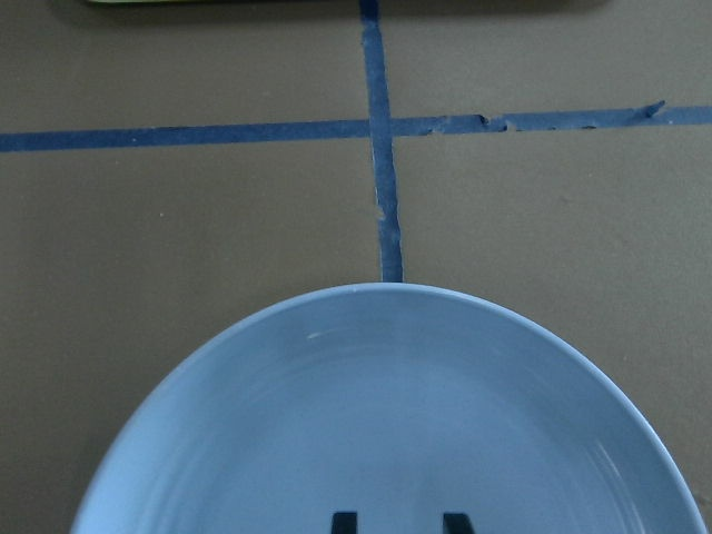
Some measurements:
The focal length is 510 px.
the point at (x=448, y=284) distance from lens (centimeters):
21
depth to the point at (x=531, y=428) (centimeters):
19
the point at (x=517, y=498) range from camera (centimeters):
19
the point at (x=402, y=39) distance to camera (centimeters):
25
farther from camera (the point at (x=120, y=230) vs the point at (x=655, y=483)):
point at (x=120, y=230)
